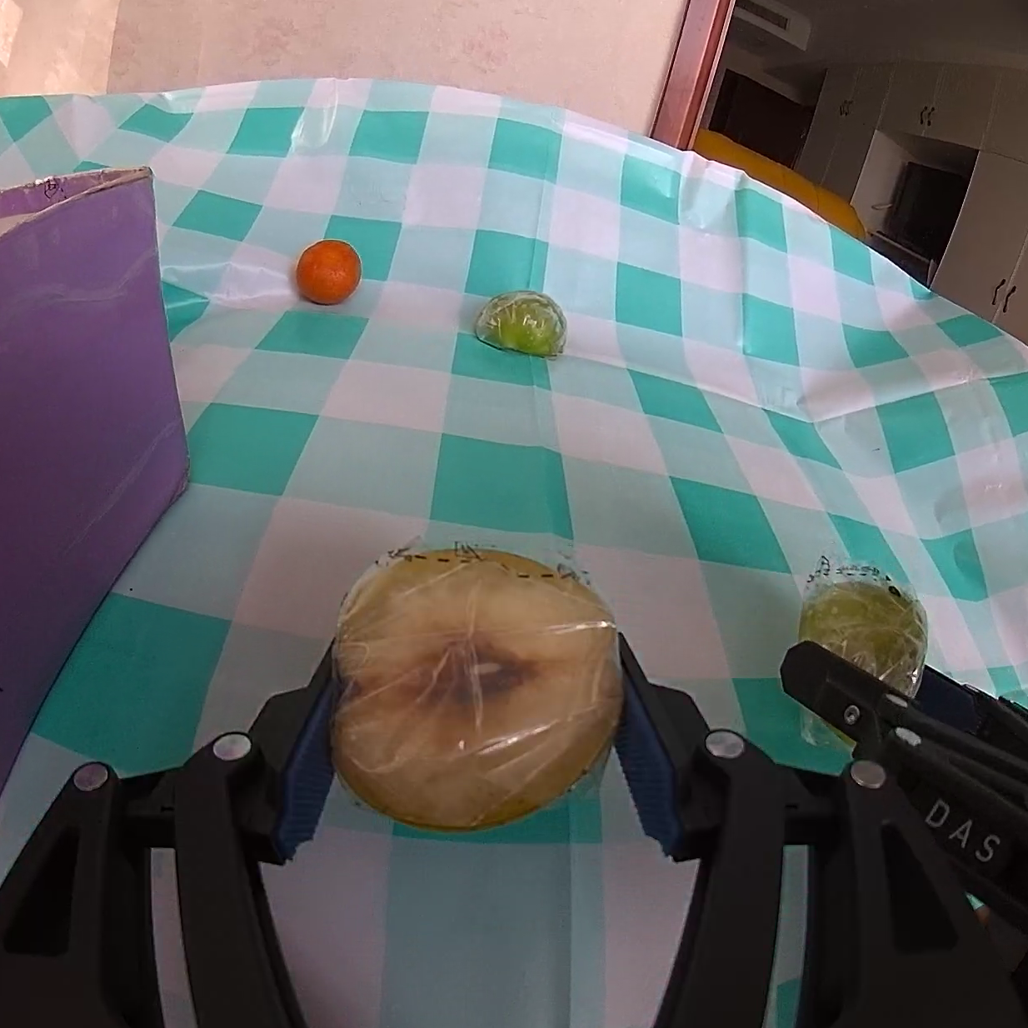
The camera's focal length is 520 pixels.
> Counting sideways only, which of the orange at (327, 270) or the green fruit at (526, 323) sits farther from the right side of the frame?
the orange
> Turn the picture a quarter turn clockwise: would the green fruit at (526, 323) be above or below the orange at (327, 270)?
below
